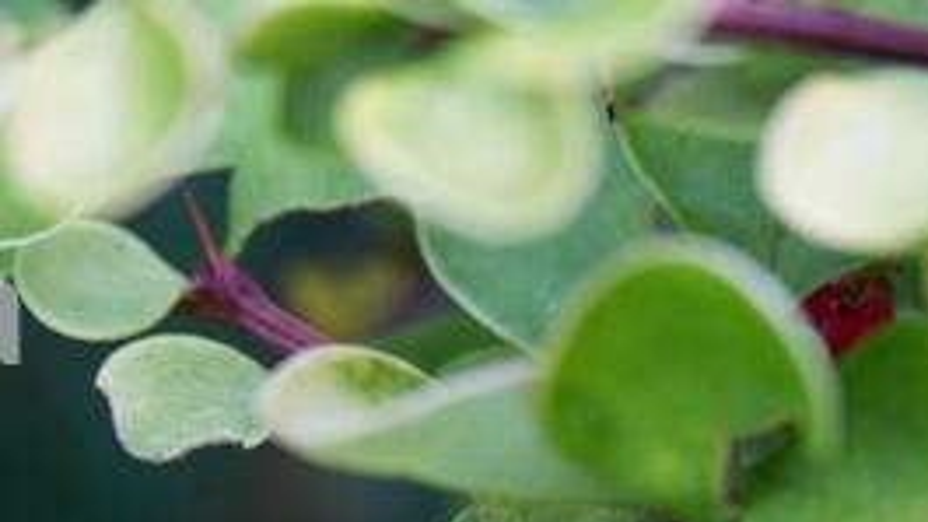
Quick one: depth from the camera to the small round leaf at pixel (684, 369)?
Its depth is about 17.6 centimeters.
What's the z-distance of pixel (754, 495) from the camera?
Roughly 18.3 centimeters from the viewpoint.
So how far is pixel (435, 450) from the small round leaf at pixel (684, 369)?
roughly 1.1 centimeters
